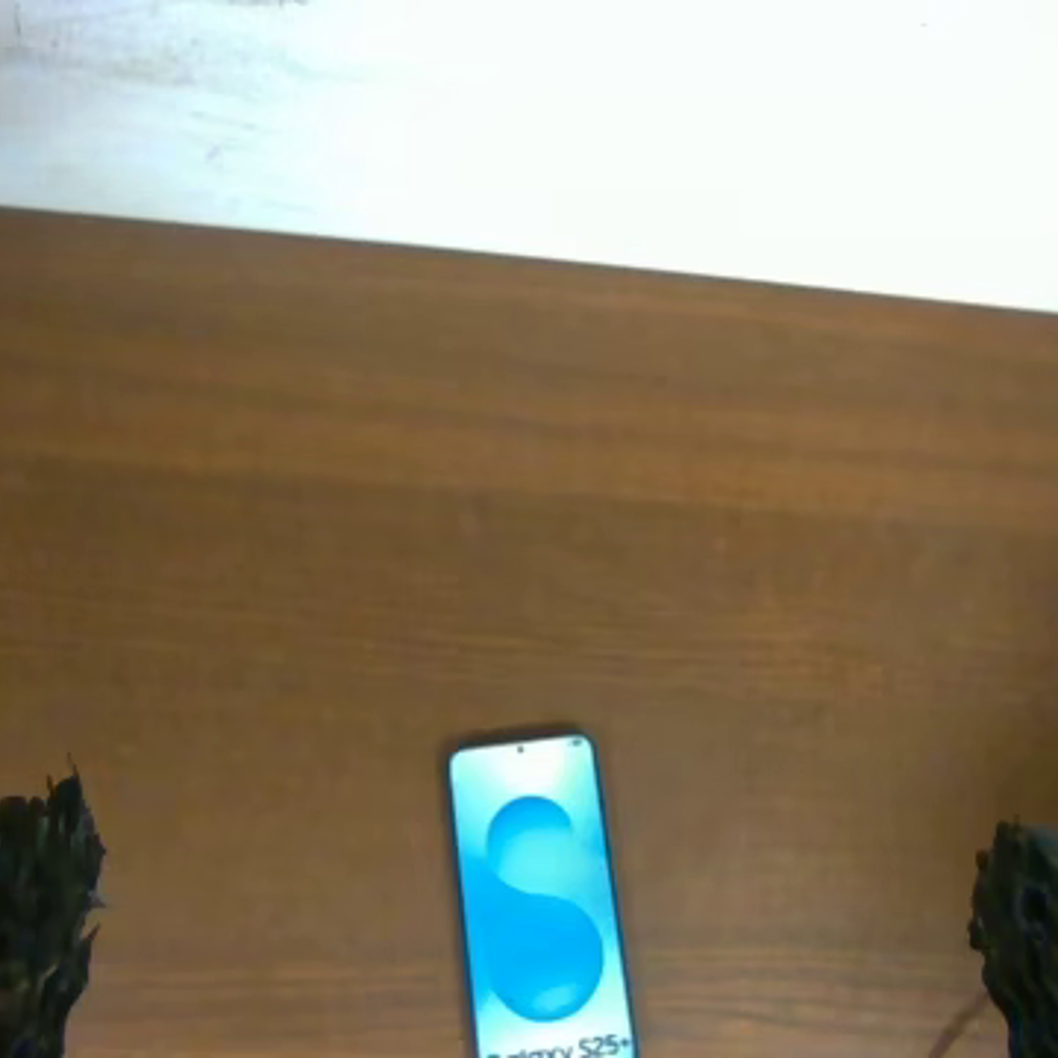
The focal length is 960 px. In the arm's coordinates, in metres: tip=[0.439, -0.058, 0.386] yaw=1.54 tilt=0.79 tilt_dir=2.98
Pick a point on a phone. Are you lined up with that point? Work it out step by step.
Phone: at (548, 983)
Spot straight below the gripper: (446, 856)
Gap right in the picture ~ 0.050 m
Gap up in the picture ~ -0.055 m
Picture right, in the arm's axes = (cos(yaw), sin(yaw)) = (cos(1.54), sin(1.54)) = (0.031, 1.000)
Picture up, in the arm's axes = (-sin(yaw), cos(yaw)) = (-1.000, 0.031)
Move = gap right * picture right + gap up * picture up = 0.050 * (0.031, 1.000) + (-0.055) * (-1.000, 0.031) = (0.057, 0.048) m
New position = tip + move = (0.439, -0.058) + (0.057, 0.048) = (0.496, -0.010) m
Length of the move = sqrt(0.057**2 + 0.048**2) = 0.075 m
Lined up (within 0.02 m)? 0.075 >= 0.02, so no
